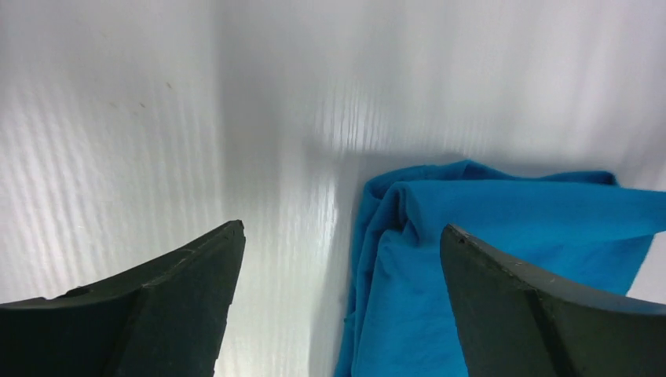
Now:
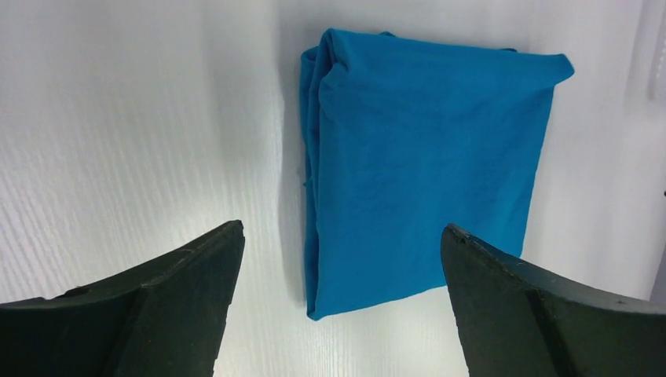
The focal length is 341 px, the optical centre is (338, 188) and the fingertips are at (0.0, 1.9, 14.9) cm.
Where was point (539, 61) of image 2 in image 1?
[636, 202]
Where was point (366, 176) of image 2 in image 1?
[416, 326]
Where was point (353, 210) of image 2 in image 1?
[394, 365]
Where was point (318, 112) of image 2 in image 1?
[374, 258]
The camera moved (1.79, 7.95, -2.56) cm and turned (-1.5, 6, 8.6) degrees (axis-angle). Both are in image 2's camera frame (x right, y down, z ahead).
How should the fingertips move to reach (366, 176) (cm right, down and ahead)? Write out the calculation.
Match in image 1: (416, 326)
Lens distortion: small
Corrected for the turn = (416, 326) rotated by (1.5, -6, -8.6) degrees = (397, 303)
Disparity in y = 303 - 176 = 127 px
Pixels from centre = 303 - 188 = 115 px
Depth = (focal length × move down - pixels from centre × move ahead) / disparity = (341 × 7.95 - 115 × (-2.56)) / 127 = (2710.95 - (-294.4)) / 127 = 3005.35 / 127 = 23.7 cm
Right of the camera = (x - centre x) × depth / focal length = (366 - 338) × 23.7 / 341 = 1.9 cm
Down from the camera = (y - centre y) × depth / focal length = (176 - 188) × 23.7 / 341 = -0.8 cm
From the fingertips = (right, down, depth) - fingertips = (1.9, -0.8, 23.7) - (0.0, 1.9, 14.9) = (1.9, -2.7, 8.8) cm
If I closed now, would that point be between the fingertips? no
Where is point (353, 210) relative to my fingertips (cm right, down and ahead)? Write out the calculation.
Match in image 1: (394, 365)
Lens distortion: small
Corrected for the turn = (394, 365) rotated by (1.5, -6, -8.6) degrees = (382, 344)
Disparity in y = 344 - 210 = 134 px
Pixels from centre = 344 - 188 = 156 px
Depth = (focal length × move down - pixels from centre × move ahead) / disparity = (341 × 7.95 - 156 × (-2.56)) / 134 = (2710.95 - (-399.36)) / 134 = 3110.31 / 134 = 23.2 cm
Right of the camera = (x - centre x) × depth / focal length = (353 - 338) × 23.2 / 341 = 1.0 cm
Down from the camera = (y - centre y) × depth / focal length = (210 - 188) × 23.2 / 341 = 1.5 cm
From the fingertips = (right, down, depth) - fingertips = (1.0, 1.5, 23.2) - (0.0, 1.9, 14.9) = (1.0, -0.4, 8.3) cm
If I closed now, would that point be between the fingertips? no
